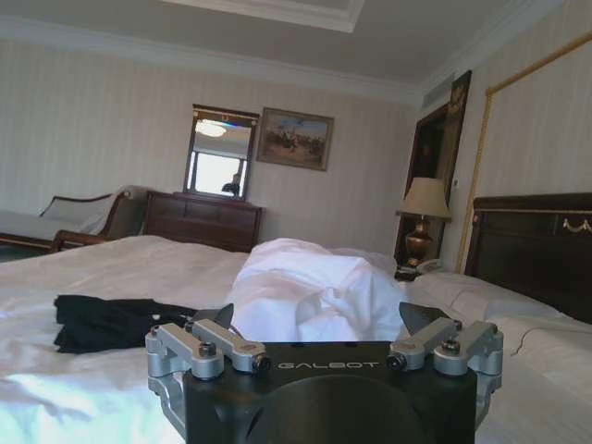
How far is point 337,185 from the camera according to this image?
161.30 inches

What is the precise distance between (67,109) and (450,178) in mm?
3949

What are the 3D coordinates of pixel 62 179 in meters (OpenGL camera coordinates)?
(-2.569, 0.512, -3.959)

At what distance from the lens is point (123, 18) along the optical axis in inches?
135.40

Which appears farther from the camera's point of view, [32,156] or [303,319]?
[32,156]

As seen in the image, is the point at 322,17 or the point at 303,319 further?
the point at 322,17

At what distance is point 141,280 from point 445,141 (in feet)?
9.245

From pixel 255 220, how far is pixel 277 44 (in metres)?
1.716

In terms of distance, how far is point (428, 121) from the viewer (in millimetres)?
3686

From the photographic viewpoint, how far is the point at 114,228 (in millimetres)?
3393

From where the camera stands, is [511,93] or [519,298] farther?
[511,93]

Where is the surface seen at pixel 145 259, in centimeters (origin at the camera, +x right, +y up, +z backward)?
(-64.0, -13.8, -153.5)

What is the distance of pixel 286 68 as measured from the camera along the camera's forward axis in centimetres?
399.4

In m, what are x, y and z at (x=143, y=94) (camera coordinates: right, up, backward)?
(-1.670, 1.435, -3.947)

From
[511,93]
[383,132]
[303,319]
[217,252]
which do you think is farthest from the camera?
[383,132]

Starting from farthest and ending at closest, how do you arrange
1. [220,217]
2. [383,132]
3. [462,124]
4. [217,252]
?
[383,132]
[220,217]
[462,124]
[217,252]

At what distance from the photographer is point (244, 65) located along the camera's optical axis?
3971 mm

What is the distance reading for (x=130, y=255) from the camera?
5.265 feet

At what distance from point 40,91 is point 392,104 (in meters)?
3.836

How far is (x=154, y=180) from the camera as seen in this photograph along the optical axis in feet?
13.147

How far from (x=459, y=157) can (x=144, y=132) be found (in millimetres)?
3183

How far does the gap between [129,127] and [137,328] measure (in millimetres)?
3783

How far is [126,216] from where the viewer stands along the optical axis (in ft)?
11.378
